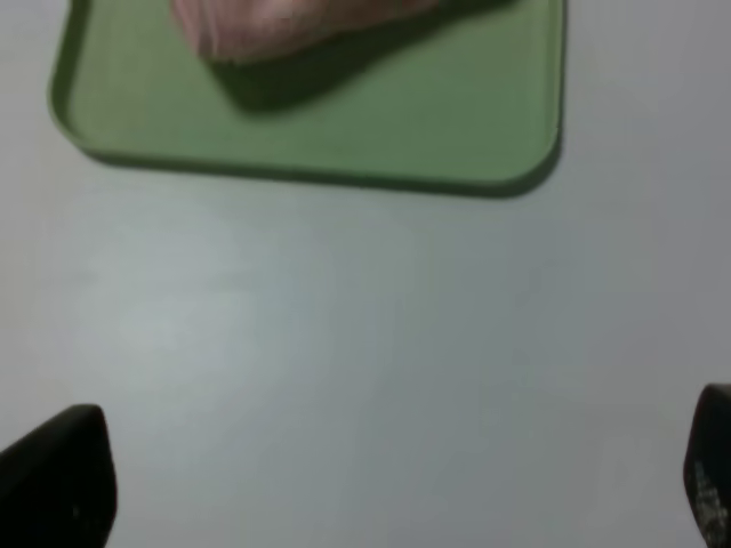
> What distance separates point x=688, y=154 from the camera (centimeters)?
Depth: 35.3 centimeters.
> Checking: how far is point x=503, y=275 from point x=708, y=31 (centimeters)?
That's roughly 17.5 centimeters.
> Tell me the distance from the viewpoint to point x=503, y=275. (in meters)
Around 0.342 meters.
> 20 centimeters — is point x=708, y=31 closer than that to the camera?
No
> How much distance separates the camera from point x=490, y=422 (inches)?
12.7 inches.
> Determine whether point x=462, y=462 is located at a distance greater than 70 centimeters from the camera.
No
